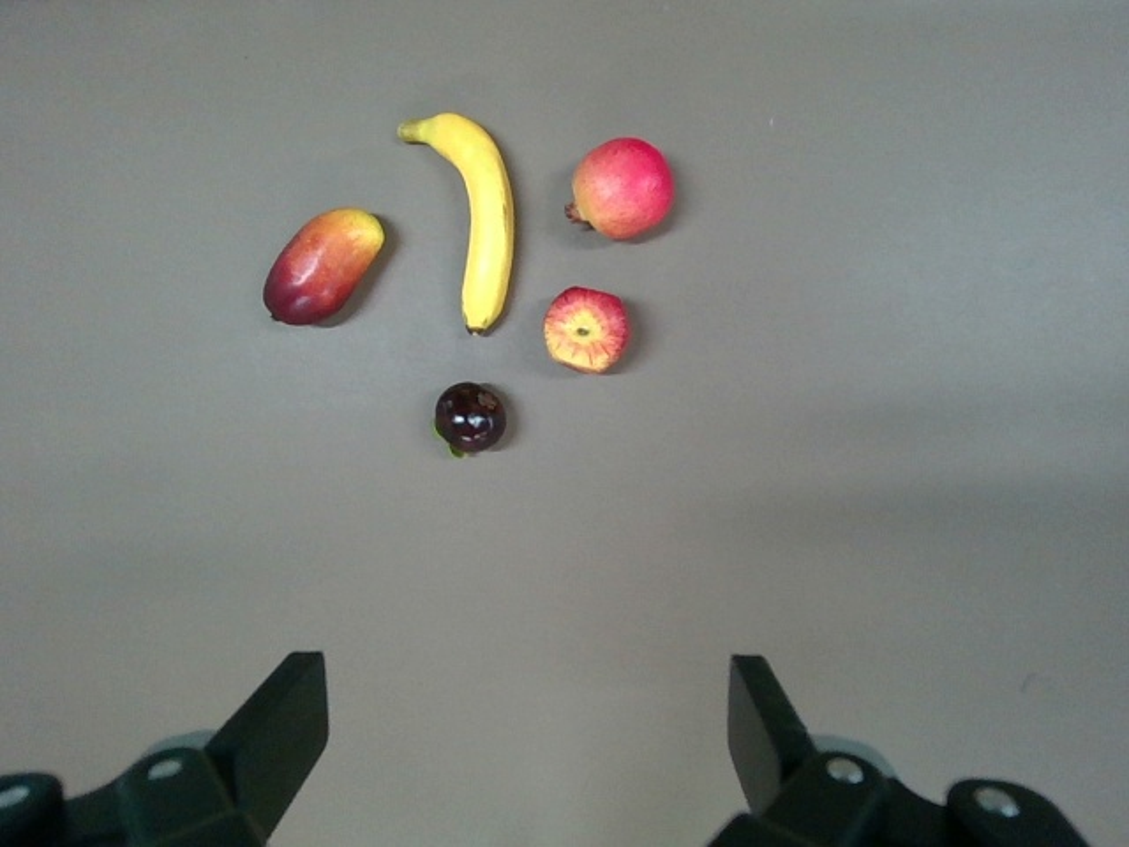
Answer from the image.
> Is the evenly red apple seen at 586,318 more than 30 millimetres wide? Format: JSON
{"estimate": true}
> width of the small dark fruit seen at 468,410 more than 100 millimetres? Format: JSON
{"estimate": false}
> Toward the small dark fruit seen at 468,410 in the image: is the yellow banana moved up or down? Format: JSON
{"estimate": "down"}
